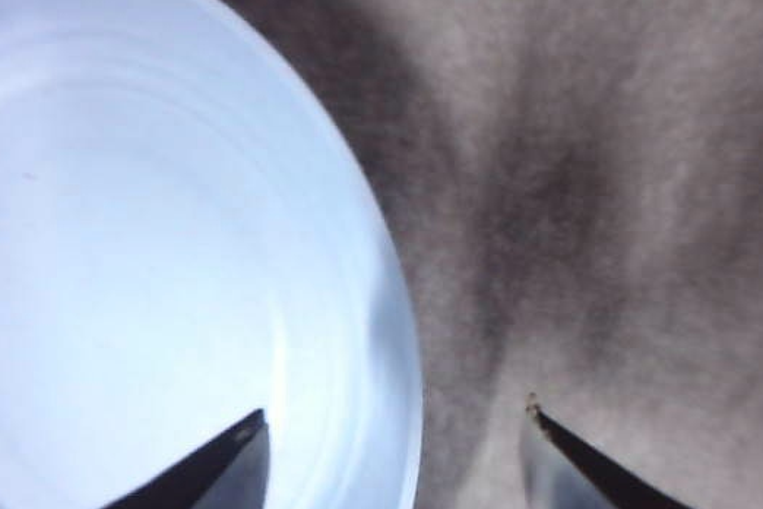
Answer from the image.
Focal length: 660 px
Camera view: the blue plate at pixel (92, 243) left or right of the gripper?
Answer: left
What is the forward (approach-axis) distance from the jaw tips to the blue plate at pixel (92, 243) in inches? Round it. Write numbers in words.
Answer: three inches
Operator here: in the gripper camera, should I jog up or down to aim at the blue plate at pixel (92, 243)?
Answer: up
